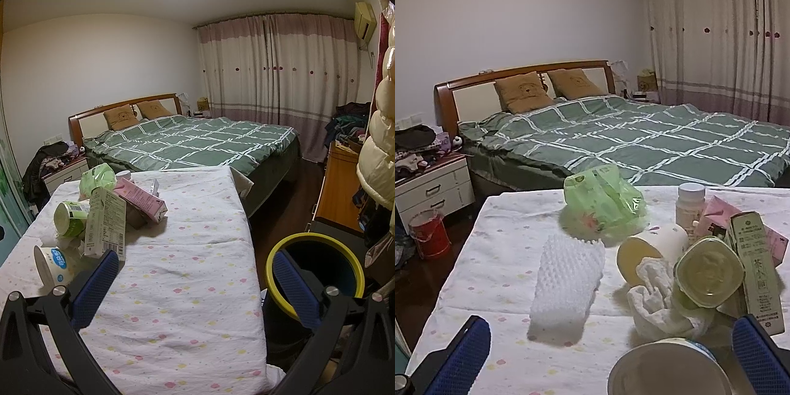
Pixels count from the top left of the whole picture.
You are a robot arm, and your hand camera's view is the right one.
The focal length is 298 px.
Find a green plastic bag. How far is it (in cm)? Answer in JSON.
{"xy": [603, 202], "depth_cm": 45.6}
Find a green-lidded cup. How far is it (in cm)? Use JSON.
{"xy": [709, 273], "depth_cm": 22.3}
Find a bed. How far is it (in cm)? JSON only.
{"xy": [639, 137], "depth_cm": 163.0}
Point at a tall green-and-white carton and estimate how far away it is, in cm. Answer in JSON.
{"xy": [758, 275], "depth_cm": 24.2}
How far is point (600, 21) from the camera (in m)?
2.652
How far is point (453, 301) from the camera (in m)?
0.350
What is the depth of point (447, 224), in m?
1.927
